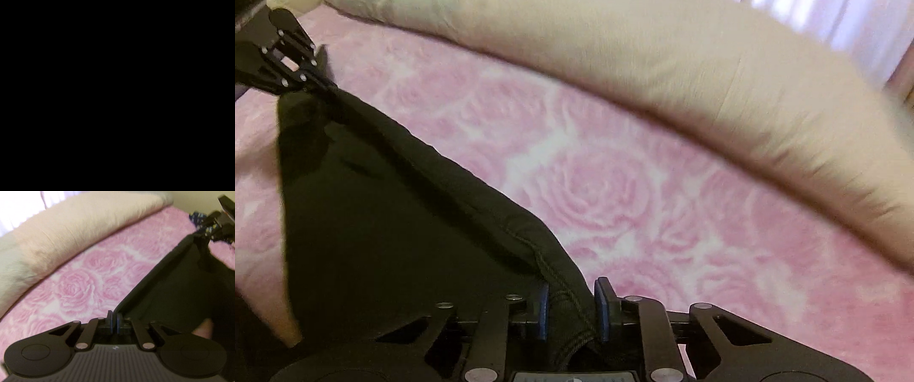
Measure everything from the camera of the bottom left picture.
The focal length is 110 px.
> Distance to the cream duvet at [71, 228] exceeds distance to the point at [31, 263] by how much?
5.0 cm
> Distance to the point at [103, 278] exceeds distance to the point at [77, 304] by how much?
3.6 cm
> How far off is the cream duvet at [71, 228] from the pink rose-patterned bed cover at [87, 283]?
17.0 cm
